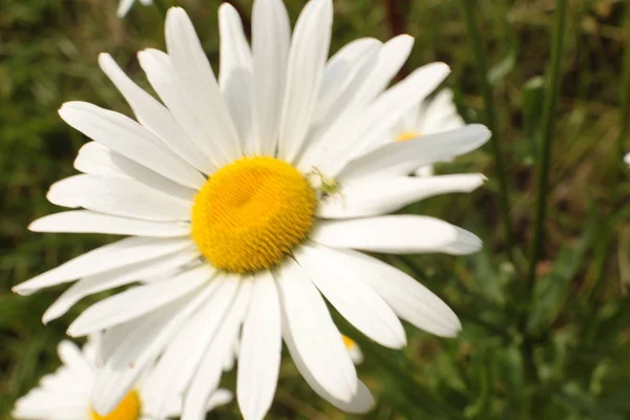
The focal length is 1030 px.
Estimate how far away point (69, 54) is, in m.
0.274
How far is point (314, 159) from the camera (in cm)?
13.3
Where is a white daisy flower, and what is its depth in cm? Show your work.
Pixel: (428, 122)
Edge pixels: (416, 174), (452, 90)
Size in pixels = √((452 - 416)² + (174 - 90)²) = 91 px
Physical size ≈ 2.0 cm
Depth = focal length · physical size / size in pixels = 1030 · 2.0 / 91 = 22.6 cm
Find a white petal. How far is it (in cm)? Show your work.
Pixel: (103, 261)
Edge pixels: (13, 289), (187, 238)
Size in pixels = √((187 - 13)² + (289 - 238)²) = 181 px
Physical size ≈ 2.3 cm
Depth = focal length · physical size / size in pixels = 1030 · 2.3 / 181 = 13.1 cm
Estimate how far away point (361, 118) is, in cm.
12.8
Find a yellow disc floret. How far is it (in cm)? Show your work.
Pixel: (252, 213)
Edge pixels: (200, 248), (306, 180)
Size in pixels = √((306 - 200)² + (248 - 180)²) = 126 px
Physical size ≈ 1.6 cm
Depth = focal length · physical size / size in pixels = 1030 · 1.6 / 126 = 13.1 cm
